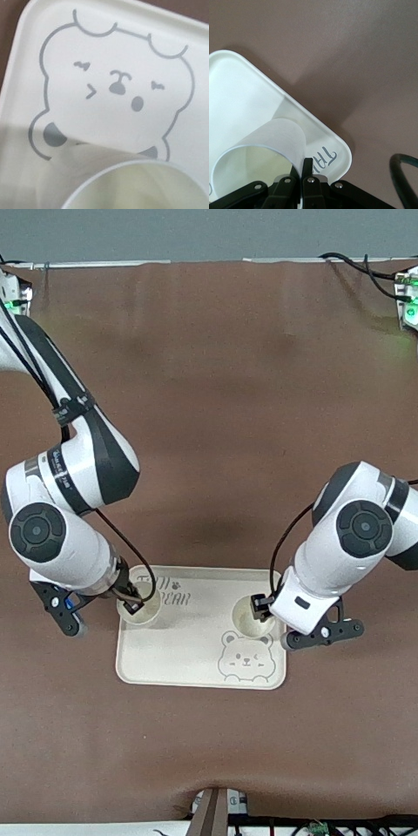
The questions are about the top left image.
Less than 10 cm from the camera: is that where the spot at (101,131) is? no
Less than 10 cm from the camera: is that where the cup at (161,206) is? no
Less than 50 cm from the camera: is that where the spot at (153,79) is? yes
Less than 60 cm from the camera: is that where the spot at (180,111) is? yes
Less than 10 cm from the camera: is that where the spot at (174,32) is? no
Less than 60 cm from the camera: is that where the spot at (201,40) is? yes
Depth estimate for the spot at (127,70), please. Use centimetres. 23.4 cm
